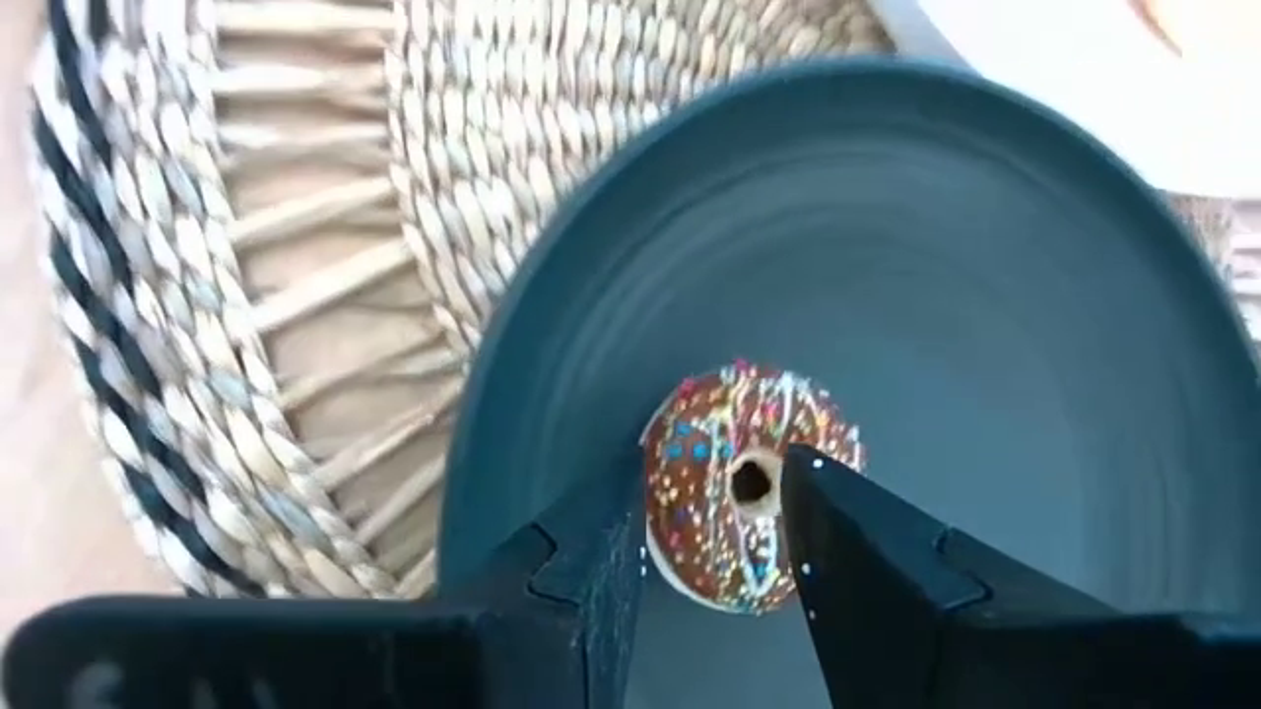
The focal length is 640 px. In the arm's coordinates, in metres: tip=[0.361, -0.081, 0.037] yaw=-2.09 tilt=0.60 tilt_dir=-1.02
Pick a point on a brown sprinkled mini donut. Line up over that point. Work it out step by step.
Brown sprinkled mini donut: pixel (745, 485)
Where the gripper would land: (674, 472)
Gap right in the image ≈ 0.018 m
Gap up in the image ≈ -0.003 m
Image right, in the arm's axes = (cos(yaw), sin(yaw)) = (cos(-2.09), sin(-2.09)) = (-0.496, -0.868)
Image up, in the arm's axes = (-sin(yaw), cos(yaw)) = (0.868, -0.496)
Move = gap right · image right + gap up · image up = 0.018 · (-0.496, -0.868) + (-0.003) · (0.868, -0.496) = (-0.012, -0.014) m
New position = tip + move = (0.361, -0.081) + (-0.012, -0.014) = (0.349, -0.095) m
Distance to move = √((-0.012)² + (-0.014)²) = 0.018 m
Lined up already (within 0.02 m)? 0.018 < 0.02, so yes
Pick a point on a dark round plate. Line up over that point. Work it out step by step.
Dark round plate: pixel (984, 335)
Where the gripper would land: (674, 472)
Gap right in the image ≈ 0.091 m
Gap up in the image ≈ 0.035 m
Image right, in the arm's axes = (cos(yaw), sin(yaw)) = (cos(-2.09), sin(-2.09)) = (-0.496, -0.868)
Image up, in the arm's axes = (-sin(yaw), cos(yaw)) = (0.868, -0.496)
Move = gap right · image right + gap up · image up = 0.091 · (-0.496, -0.868) + 0.035 · (0.868, -0.496) = (-0.015, -0.096) m
New position = tip + move = (0.361, -0.081) + (-0.015, -0.096) = (0.346, -0.177) m
Distance to move = √((-0.015)² + (-0.096)²) = 0.097 m
Lined up already (within 0.02 m)? 0.097 ≥ 0.02, so no
